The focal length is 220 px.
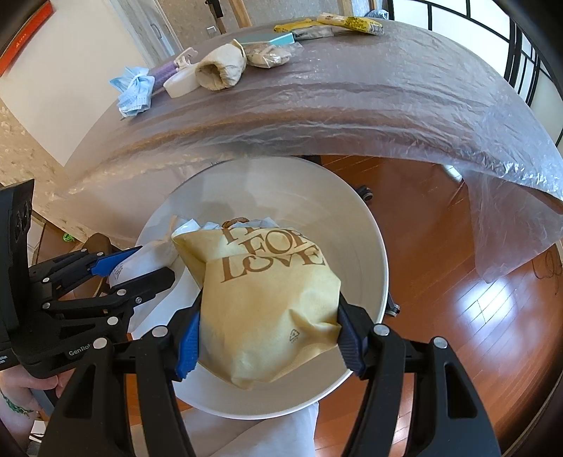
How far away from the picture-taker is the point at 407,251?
87.5 cm

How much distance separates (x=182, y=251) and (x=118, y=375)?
0.076 metres

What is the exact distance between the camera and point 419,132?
8.1 cm

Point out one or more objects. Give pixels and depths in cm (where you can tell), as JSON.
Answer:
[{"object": "yellow paper bag", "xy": [261, 298], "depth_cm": 8.9}, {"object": "wooden floor", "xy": [475, 315]}, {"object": "pouch", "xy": [148, 256], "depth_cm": 13.6}]

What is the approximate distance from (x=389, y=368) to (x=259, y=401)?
0.146 metres

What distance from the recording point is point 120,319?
0.303ft

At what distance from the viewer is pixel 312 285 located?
0.312 ft

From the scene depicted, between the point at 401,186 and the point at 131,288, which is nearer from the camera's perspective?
the point at 131,288

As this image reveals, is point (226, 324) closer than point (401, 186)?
Yes

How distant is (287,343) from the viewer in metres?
0.084

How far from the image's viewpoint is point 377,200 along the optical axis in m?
1.014

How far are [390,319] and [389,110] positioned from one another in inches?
36.73

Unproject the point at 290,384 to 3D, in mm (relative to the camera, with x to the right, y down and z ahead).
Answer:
(16, 124, 154)

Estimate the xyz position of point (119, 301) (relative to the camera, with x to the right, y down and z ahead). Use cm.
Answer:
(-8.7, 3.6, 9.9)

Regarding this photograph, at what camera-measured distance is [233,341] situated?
3.16 inches

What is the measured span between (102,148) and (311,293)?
0.870 ft

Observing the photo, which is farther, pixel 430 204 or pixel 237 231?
pixel 430 204

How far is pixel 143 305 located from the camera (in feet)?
0.415
